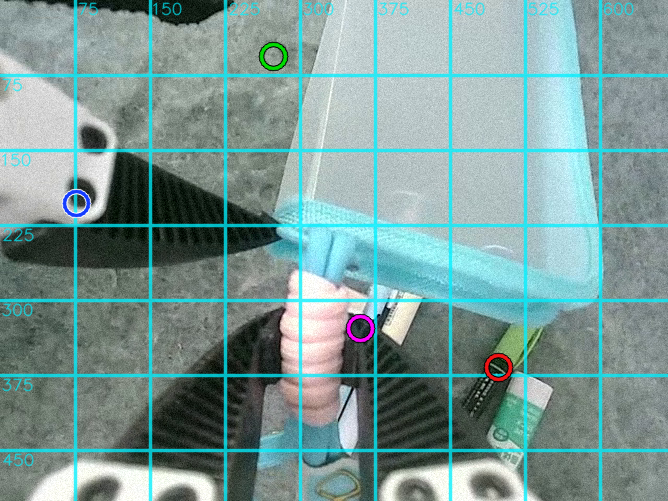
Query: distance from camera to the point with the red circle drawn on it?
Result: 0.243 meters.
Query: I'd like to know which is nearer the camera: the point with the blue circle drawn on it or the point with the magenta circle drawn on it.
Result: The point with the blue circle drawn on it.
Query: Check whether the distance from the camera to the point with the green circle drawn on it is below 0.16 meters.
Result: No.
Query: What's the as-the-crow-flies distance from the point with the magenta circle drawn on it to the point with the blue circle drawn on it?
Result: 0.075 meters.
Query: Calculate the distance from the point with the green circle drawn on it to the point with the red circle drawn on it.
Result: 0.202 meters.
